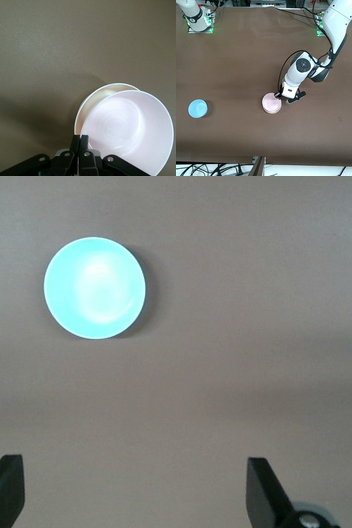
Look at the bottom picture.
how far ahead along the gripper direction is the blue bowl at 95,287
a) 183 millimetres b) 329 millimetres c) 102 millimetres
b)

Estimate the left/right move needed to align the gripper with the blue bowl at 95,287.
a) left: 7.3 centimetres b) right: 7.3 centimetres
a)

